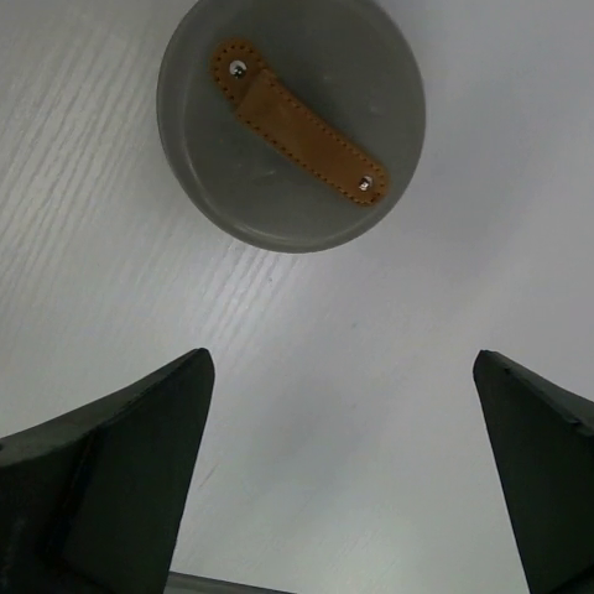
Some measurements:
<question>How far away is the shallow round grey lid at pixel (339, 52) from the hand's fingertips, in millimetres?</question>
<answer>116</answer>
